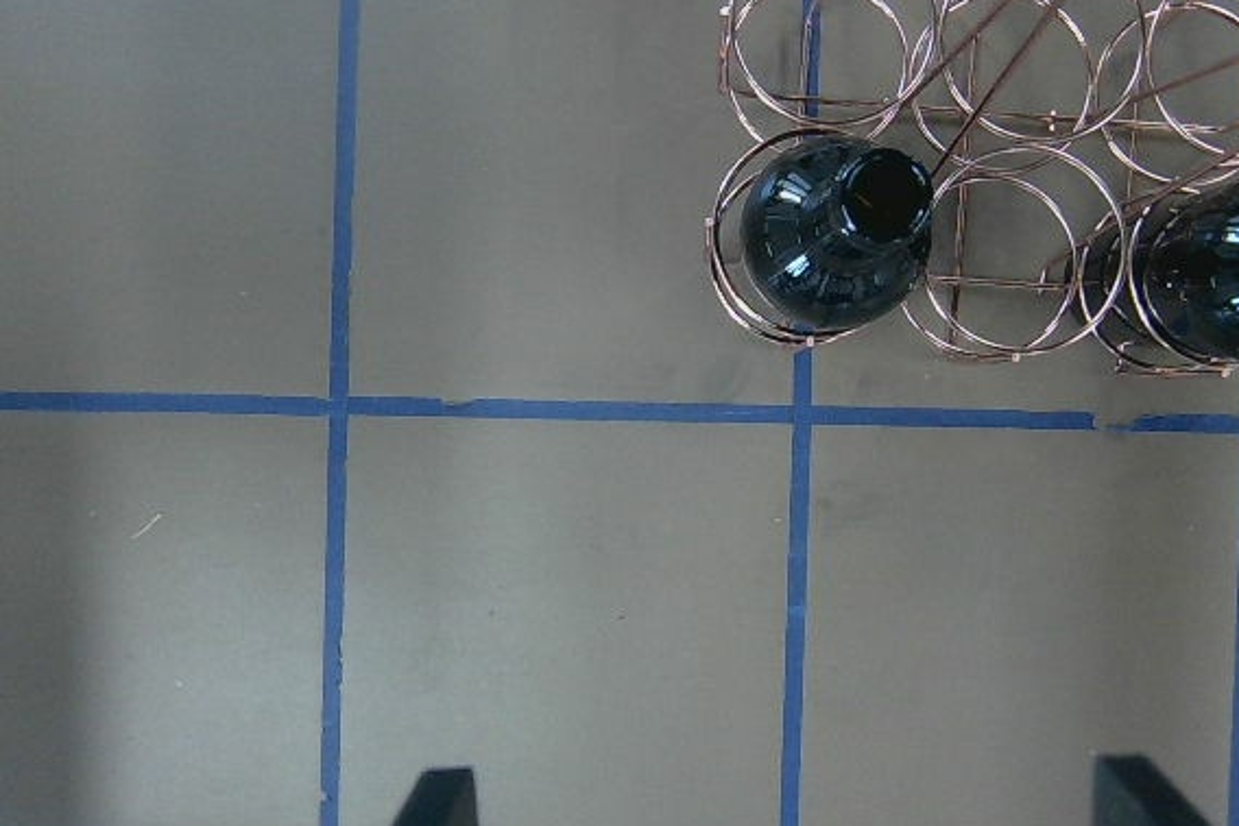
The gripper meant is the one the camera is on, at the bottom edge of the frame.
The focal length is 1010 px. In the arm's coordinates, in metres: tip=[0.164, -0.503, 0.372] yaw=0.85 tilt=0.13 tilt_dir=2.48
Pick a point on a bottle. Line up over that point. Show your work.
Bottle: at (836, 216)
Going straight down, the gripper lands at: (735, 551)
Gap right in the picture ≈ 0.027 m
Gap up in the picture ≈ 0.118 m
Picture right, in the arm's axes = (cos(yaw), sin(yaw)) = (cos(0.85), sin(0.85)) = (0.660, 0.751)
Picture up, in the arm's axes = (-sin(yaw), cos(yaw)) = (-0.751, 0.660)
Move = gap right * picture right + gap up * picture up = 0.027 * (0.660, 0.751) + 0.118 * (-0.751, 0.660) = (-0.071, 0.098) m
New position = tip + move = (0.164, -0.503) + (-0.071, 0.098) = (0.093, -0.405) m
Distance to move = sqrt((-0.071)^2 + 0.098^2) = 0.121 m
Lined up already (within 0.02 m)? 0.121 >= 0.02, so no
